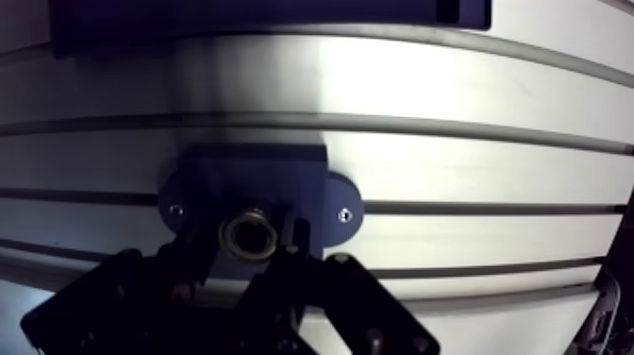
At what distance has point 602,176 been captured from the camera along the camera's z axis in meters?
0.200

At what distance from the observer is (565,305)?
0.779 feet

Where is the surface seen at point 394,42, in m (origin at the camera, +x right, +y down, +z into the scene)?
(0.041, -0.072, 0.168)

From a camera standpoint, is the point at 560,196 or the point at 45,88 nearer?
the point at 45,88

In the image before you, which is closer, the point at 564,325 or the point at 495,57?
the point at 495,57

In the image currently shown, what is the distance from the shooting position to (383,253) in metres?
0.223

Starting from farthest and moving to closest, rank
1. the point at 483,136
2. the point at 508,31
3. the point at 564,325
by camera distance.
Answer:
the point at 564,325
the point at 483,136
the point at 508,31

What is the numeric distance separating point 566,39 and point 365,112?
0.438 ft

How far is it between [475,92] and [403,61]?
0.045 meters

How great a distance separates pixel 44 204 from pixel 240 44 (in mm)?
183

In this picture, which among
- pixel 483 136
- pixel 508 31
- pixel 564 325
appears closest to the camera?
pixel 508 31

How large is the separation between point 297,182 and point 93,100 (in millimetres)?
130

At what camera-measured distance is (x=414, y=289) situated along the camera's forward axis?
23.8 centimetres

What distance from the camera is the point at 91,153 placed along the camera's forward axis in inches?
7.59

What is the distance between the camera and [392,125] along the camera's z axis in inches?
7.56

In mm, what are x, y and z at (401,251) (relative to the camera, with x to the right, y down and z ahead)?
(56, 41, 222)

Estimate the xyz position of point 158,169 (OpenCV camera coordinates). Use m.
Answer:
(-0.090, -0.010, 0.198)

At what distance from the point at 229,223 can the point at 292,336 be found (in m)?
0.094

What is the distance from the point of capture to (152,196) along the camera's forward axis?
0.210 m

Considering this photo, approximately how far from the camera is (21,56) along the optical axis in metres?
0.165

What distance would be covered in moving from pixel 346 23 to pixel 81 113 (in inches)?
6.29

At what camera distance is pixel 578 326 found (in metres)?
0.249

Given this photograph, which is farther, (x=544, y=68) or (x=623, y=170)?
(x=623, y=170)
